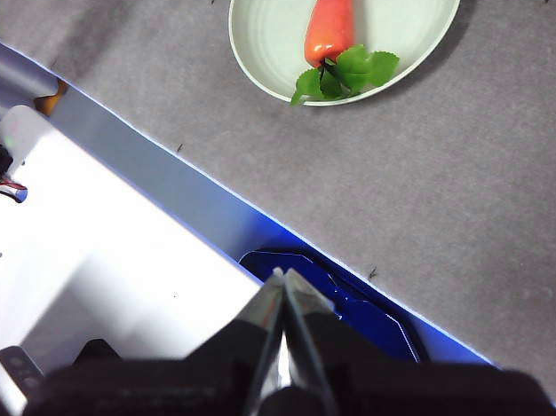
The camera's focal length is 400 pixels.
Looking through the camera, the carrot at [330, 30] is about 326 mm away.
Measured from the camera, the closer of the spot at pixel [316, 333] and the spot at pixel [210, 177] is the spot at pixel [316, 333].
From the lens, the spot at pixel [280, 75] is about 374 mm away.
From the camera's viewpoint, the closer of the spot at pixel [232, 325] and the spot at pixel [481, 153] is the spot at pixel [232, 325].
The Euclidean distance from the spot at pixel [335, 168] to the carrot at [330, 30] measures 113 mm.
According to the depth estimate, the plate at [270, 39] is 389 mm from the camera.
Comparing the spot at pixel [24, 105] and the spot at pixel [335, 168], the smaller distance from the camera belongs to the spot at pixel [335, 168].
